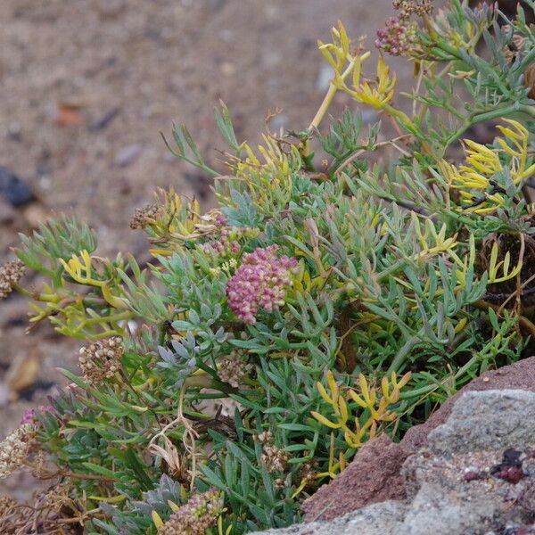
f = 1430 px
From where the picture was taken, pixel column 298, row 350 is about 106 centimeters away.
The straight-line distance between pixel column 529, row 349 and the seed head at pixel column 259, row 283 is 26 centimeters.
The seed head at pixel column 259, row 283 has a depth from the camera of 102 centimeters.
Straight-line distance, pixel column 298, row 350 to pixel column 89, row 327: 24 centimeters.
